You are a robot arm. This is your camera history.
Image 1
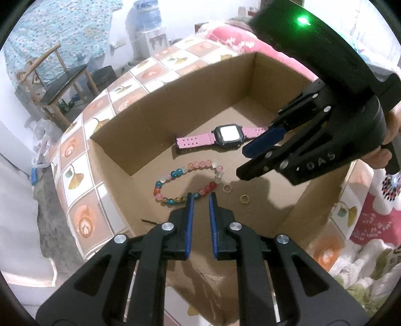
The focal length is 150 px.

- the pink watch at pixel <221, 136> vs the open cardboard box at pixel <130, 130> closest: open cardboard box
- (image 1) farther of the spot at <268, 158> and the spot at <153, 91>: spot at <153, 91>
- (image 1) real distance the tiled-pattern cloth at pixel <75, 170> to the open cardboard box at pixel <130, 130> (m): 0.201
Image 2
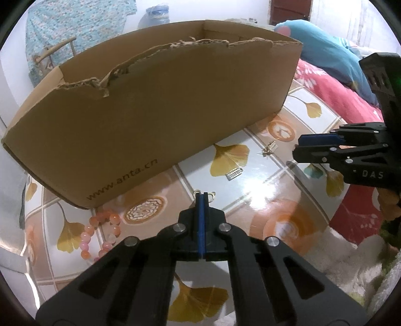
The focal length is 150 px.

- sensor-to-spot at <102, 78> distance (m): 0.207
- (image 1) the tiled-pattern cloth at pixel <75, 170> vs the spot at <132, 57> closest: tiled-pattern cloth at pixel <75, 170>
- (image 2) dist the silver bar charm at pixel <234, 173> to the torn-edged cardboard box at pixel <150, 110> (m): 0.097
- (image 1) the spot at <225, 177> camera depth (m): 0.227
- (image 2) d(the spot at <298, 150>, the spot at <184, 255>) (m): 0.145
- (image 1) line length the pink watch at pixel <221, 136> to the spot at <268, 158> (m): 0.132
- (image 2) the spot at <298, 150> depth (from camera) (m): 0.140
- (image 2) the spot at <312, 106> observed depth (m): 0.213
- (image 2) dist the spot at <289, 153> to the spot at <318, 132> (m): 0.087
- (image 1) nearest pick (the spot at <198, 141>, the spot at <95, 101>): spot at <198, 141>
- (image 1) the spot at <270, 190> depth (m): 0.215
